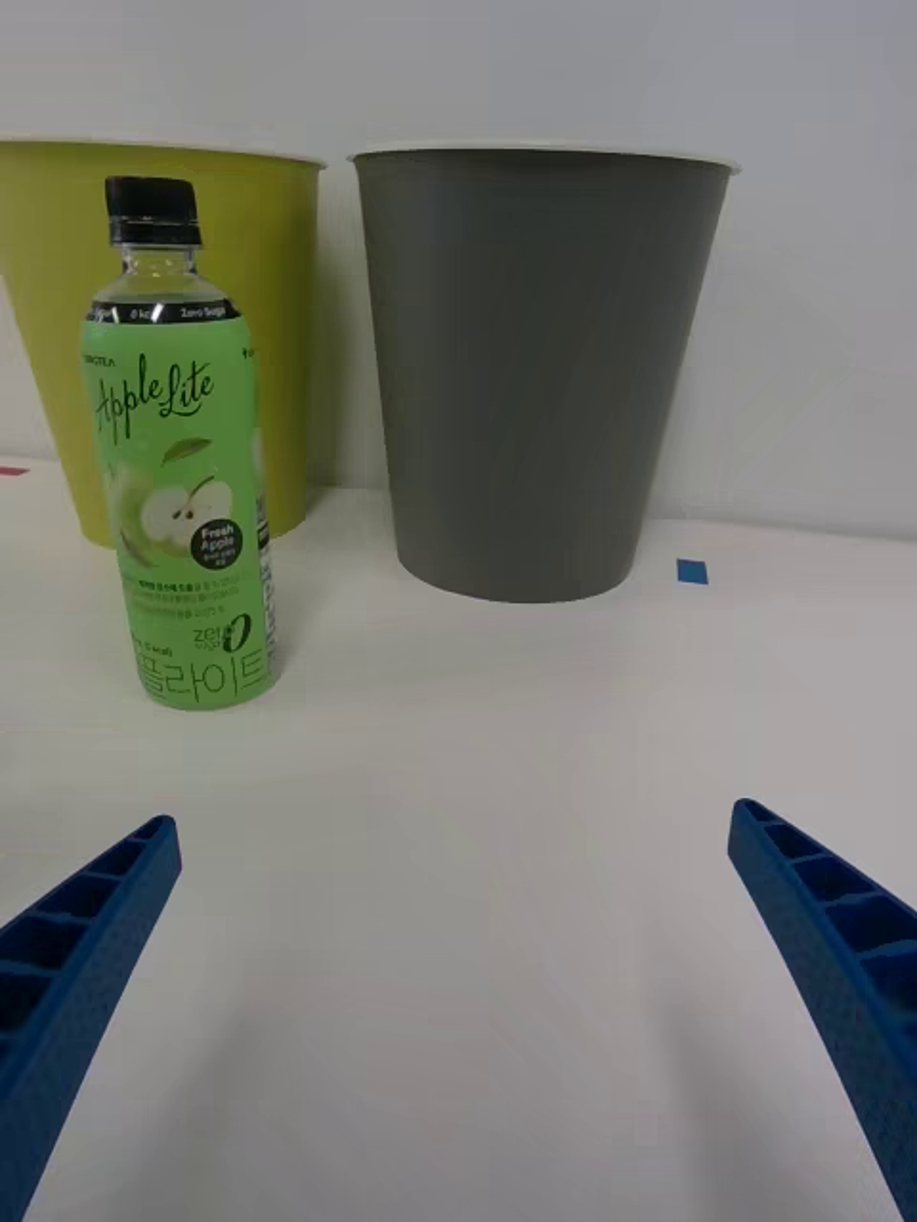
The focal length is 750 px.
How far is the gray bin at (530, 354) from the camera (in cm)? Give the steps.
Physical size ≈ 22.8 cm
Edge pixels: (544, 147), (544, 600)
Apparent size = 600 - 147 = 453 px
Distance = focal length * physical size / apparent size = 750 * 22.8 / 453 = 37.7 cm
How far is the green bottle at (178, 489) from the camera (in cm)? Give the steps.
Physical size ≈ 20.6 cm
Edge pixels: (154, 178), (196, 709)
Apparent size = sqrt((196 - 154)^2 + (709 - 178)^2) = 533 px
Distance = focal length * physical size / apparent size = 750 * 20.6 / 533 = 29.0 cm
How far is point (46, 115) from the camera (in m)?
0.529
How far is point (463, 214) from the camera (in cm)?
33.9
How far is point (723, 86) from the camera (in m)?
0.455
